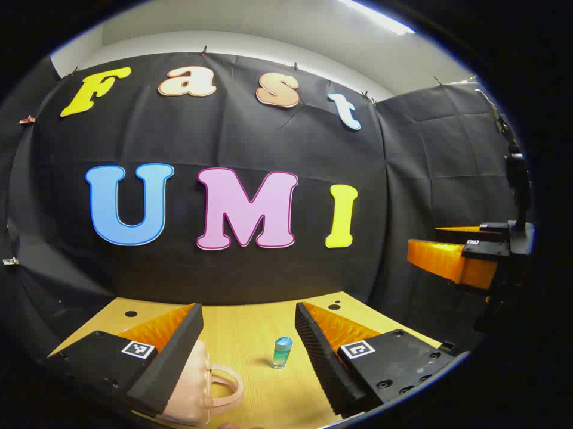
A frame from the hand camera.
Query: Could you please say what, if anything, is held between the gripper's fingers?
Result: Nothing; the gripper is open
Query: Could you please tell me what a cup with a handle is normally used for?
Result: Holding drinks
Query: Would you say the small blue-green bottle seen at [281, 352] is behind point [108, 172], depth-wise, from the camera's view? True or false?
Result: False.
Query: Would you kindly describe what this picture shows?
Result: A wide-angle view shows black and orange gripper fingers over a light wooden table with a pale pink handled cup and a small blue-green container, in front of a black cloth backdrop with colourful letters spelling "Fast UMI".
